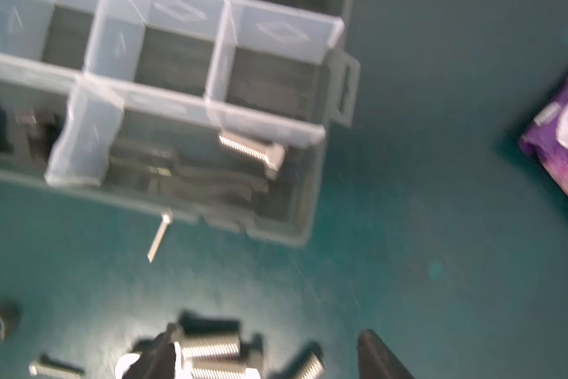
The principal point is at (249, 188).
Locate the thin screw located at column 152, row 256 relative to the gripper fingertips. Express the answer as x, y, z in cm on the camera axes x right, y down, z forward.

(-8.4, -0.1, 12.1)

